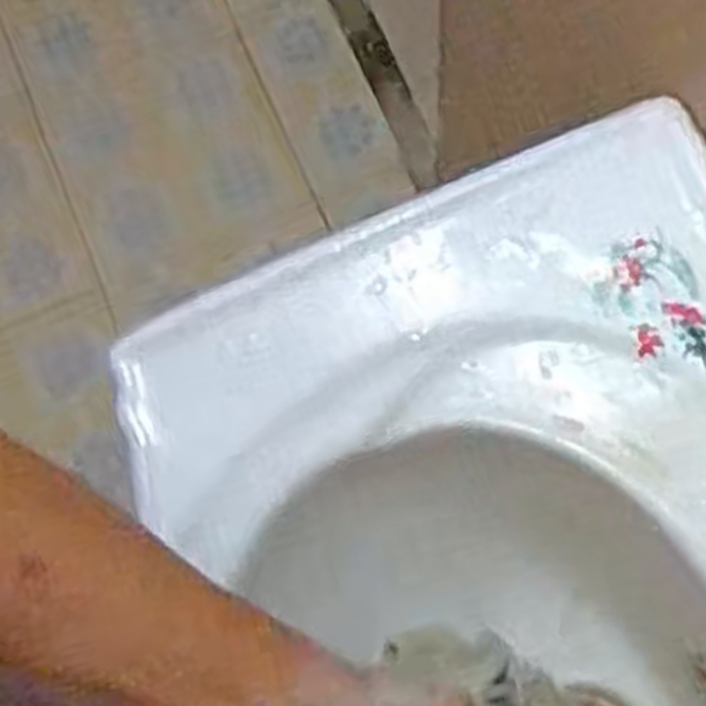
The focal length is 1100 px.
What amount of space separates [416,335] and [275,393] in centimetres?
7.8

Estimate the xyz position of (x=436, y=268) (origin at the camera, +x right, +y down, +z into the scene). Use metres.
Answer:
(0.043, -0.044, 0.567)

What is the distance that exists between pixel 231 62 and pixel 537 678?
109.9cm

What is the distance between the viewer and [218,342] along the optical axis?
22.39 inches

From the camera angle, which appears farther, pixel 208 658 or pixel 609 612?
pixel 609 612

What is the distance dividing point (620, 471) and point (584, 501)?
0.109m

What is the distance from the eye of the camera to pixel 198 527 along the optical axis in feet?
1.801

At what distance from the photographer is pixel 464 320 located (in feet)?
1.847

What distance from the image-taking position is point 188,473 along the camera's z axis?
0.558m

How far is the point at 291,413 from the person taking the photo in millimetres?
565

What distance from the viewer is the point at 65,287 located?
4.665 feet

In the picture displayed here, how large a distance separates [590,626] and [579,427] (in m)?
0.158

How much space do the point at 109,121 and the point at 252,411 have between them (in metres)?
1.065

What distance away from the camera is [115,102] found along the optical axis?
1.522m

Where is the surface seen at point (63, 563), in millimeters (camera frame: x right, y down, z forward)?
(-111, 81, 432)

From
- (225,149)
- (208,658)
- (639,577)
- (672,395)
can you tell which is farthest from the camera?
(225,149)

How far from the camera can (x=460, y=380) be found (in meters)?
0.557

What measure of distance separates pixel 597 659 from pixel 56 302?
3.136 ft

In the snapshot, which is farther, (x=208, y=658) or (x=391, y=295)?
(x=391, y=295)

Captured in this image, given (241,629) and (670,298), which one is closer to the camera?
(241,629)

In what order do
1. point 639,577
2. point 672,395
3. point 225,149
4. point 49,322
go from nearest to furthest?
point 672,395
point 639,577
point 49,322
point 225,149

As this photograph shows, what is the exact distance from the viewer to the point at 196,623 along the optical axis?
463 mm

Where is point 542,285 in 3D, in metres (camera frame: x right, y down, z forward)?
(0.098, -0.035, 0.562)
